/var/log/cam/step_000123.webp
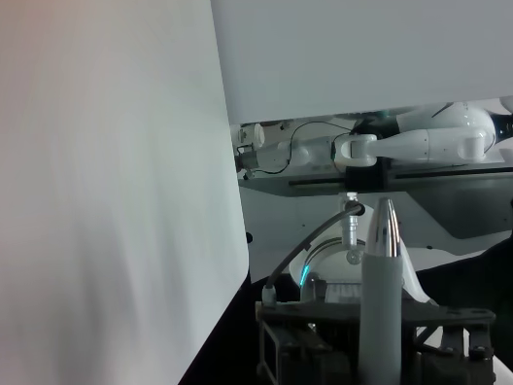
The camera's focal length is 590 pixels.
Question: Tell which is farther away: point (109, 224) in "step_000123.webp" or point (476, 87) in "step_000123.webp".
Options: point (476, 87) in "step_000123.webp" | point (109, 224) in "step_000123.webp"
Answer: point (476, 87) in "step_000123.webp"

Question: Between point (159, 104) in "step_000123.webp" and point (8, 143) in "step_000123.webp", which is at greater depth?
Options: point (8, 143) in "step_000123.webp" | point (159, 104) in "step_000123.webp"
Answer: point (159, 104) in "step_000123.webp"

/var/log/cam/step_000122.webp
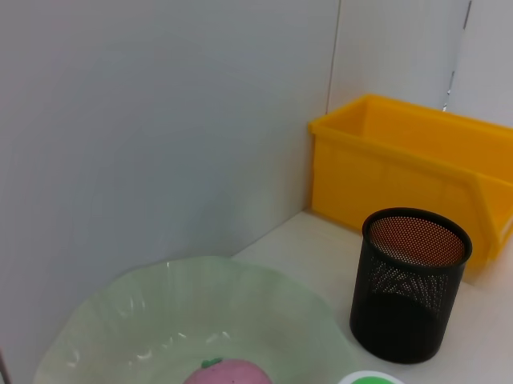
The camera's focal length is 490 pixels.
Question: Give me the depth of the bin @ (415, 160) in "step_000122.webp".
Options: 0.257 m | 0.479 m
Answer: 0.479 m

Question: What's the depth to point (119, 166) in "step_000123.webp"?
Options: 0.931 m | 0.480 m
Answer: 0.480 m

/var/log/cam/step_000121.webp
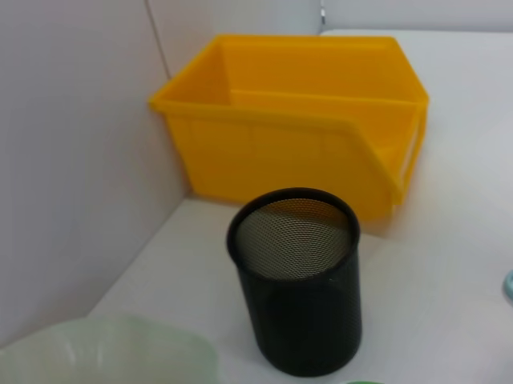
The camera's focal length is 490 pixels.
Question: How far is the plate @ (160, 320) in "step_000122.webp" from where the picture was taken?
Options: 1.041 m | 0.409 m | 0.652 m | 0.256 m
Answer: 0.409 m

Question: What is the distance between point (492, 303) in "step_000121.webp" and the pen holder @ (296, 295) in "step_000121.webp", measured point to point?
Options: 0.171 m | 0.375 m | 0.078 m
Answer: 0.171 m

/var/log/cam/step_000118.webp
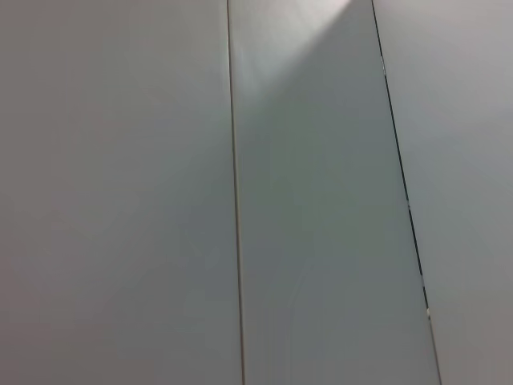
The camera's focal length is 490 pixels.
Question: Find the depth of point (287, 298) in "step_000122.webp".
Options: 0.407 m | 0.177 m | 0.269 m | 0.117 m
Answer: 0.407 m

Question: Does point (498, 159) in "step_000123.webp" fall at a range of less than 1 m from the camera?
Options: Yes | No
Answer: No

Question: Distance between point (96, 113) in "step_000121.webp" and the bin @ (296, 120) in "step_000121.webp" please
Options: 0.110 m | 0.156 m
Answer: 0.156 m

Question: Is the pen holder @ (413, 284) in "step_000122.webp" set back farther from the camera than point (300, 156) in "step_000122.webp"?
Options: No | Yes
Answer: No

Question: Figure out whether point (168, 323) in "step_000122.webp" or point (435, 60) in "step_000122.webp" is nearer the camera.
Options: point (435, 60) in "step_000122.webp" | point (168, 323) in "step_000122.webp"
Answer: point (168, 323) in "step_000122.webp"

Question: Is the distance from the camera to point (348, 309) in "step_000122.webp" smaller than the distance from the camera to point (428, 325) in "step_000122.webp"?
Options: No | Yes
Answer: No

